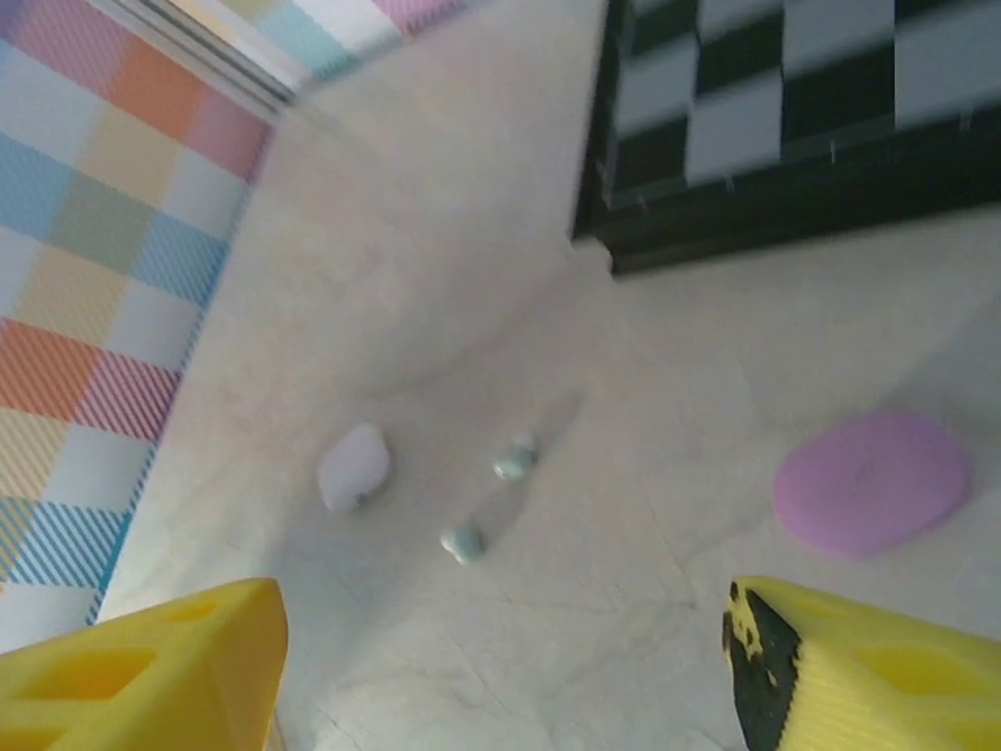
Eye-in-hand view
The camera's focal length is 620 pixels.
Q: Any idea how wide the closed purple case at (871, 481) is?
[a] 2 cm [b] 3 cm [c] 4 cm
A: [c] 4 cm
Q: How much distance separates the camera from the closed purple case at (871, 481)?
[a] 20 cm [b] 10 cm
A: [a] 20 cm
